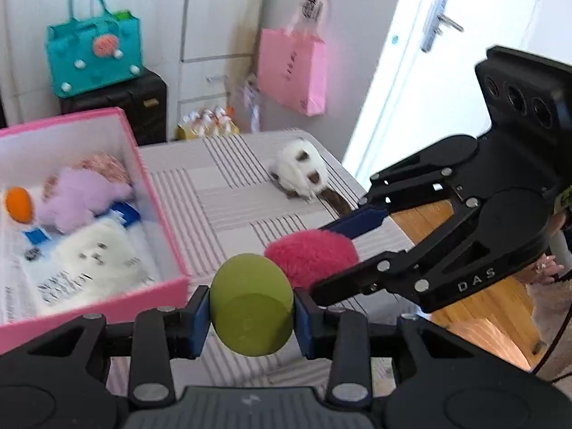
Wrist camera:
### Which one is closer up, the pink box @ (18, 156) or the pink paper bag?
pink box

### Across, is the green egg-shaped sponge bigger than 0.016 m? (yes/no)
yes

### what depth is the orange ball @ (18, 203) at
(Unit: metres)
0.363

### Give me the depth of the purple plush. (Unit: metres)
0.364

